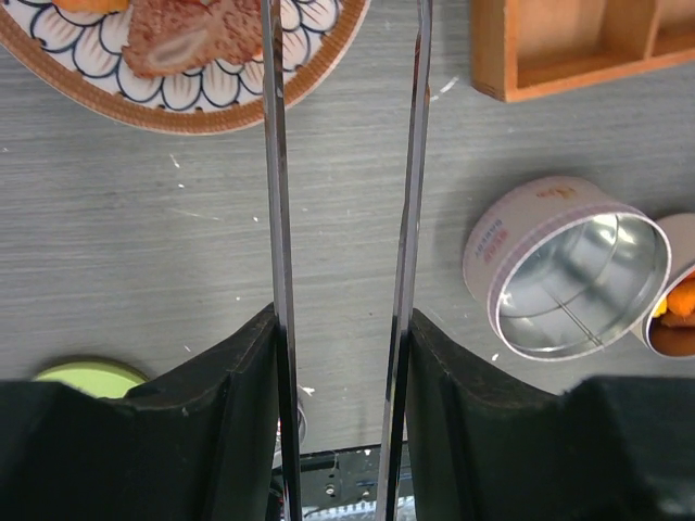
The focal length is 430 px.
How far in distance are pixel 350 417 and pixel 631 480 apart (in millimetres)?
440

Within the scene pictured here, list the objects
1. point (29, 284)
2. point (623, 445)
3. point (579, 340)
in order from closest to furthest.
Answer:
point (623, 445) → point (29, 284) → point (579, 340)

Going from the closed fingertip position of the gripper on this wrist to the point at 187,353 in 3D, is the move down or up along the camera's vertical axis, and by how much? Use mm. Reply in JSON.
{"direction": "down", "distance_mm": 62}

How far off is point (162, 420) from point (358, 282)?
31.2 cm

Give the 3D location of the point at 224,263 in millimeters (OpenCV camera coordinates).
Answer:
(-96, 1, 330)

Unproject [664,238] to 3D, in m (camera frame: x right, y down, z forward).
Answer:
(0.222, -0.017, 0.296)

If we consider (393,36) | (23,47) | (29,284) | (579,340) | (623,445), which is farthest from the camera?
(579,340)

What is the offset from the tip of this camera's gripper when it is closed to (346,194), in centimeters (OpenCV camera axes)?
(0.1, -6.7, 16.6)

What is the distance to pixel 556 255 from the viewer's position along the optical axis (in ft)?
1.225

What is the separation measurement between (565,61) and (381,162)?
137 mm

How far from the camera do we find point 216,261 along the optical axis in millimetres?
328

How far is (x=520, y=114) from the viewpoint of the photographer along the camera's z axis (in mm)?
302

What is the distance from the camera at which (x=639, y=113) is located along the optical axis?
315mm

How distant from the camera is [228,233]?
0.318m

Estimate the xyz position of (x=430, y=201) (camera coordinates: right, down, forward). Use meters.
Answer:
(0.063, -0.047, 0.328)

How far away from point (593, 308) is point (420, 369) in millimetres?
337

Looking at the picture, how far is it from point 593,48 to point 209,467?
0.333 m

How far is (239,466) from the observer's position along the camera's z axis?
7.9 cm

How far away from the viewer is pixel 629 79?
30.0 cm

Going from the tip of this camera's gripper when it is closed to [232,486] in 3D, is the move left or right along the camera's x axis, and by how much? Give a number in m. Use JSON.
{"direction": "left", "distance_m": 0.018}

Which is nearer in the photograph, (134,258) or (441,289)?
(134,258)

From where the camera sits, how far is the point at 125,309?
0.339m

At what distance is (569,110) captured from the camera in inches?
12.03

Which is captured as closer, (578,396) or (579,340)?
(578,396)

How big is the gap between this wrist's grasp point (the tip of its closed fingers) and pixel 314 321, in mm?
228

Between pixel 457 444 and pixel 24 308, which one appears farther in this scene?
pixel 24 308

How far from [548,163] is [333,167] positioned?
0.166 metres
